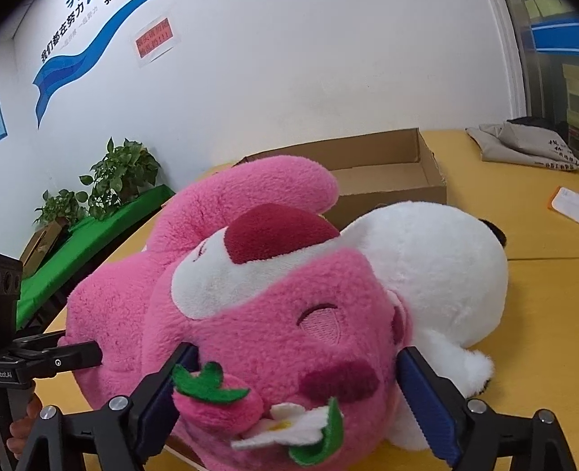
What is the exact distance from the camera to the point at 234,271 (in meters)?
0.11

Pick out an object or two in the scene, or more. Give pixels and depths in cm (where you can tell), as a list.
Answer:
- felt flower [290, 428]
- grey folded bag [524, 147]
- white plush [434, 273]: 15.3 cm
- plush strawberry [217, 401]

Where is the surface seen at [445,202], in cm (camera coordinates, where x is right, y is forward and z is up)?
(18.9, 29.8, 4.5)

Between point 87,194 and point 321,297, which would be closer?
point 321,297

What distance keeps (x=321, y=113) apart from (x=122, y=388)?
3.492ft

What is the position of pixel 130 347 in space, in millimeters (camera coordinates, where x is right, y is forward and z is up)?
(-103, 144, -68)

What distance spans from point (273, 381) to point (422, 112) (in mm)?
1063

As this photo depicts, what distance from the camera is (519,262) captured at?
9.95 inches

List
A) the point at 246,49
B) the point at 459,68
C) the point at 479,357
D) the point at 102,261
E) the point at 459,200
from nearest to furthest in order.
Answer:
1. the point at 479,357
2. the point at 459,200
3. the point at 459,68
4. the point at 246,49
5. the point at 102,261

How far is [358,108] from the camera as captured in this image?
946 millimetres

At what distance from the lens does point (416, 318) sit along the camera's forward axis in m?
0.15

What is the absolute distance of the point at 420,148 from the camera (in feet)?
1.83

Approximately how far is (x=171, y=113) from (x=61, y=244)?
1012 mm

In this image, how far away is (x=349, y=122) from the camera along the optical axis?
99.2 cm

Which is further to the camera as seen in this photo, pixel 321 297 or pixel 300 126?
pixel 300 126

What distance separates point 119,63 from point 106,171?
0.61 meters

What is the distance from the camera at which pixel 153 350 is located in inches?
4.18

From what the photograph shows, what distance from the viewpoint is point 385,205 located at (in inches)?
12.57
